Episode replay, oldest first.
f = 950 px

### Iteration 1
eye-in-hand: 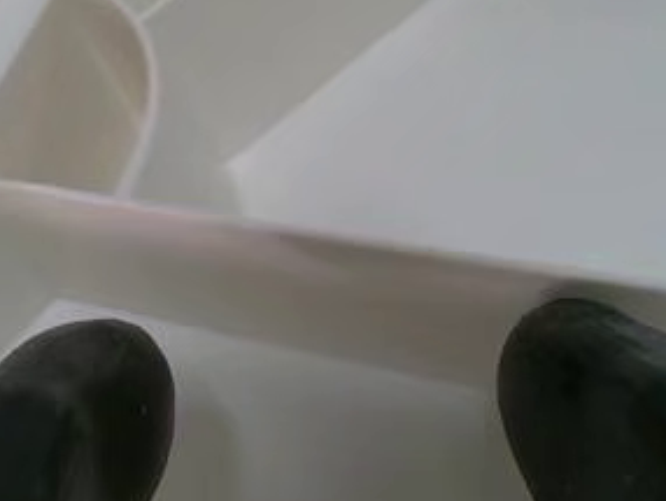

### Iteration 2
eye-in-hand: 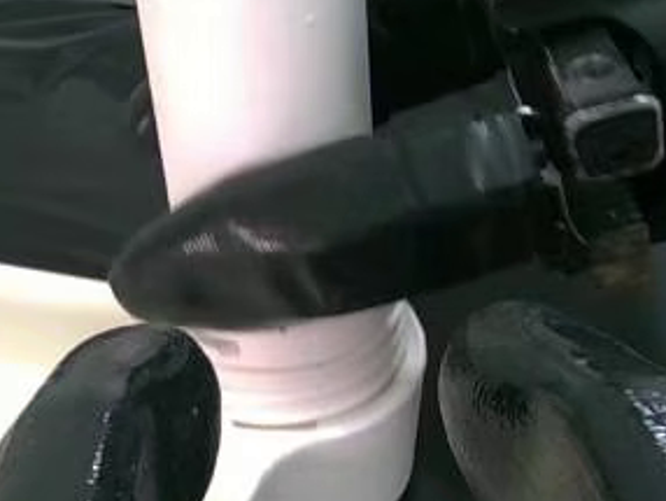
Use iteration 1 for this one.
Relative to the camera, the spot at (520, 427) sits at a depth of ten centimetres.
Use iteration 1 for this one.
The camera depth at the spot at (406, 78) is seventeen centimetres.
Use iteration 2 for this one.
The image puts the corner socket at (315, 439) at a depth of nineteen centimetres.
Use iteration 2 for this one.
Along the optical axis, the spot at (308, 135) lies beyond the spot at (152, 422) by eight centimetres.
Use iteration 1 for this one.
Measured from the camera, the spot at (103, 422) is eight centimetres away.
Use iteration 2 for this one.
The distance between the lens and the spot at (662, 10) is thirteen centimetres.
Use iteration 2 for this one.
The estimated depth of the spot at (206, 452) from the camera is ten centimetres.
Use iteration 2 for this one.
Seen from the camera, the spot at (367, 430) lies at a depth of twenty centimetres.
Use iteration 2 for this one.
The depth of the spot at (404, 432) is twenty-one centimetres.
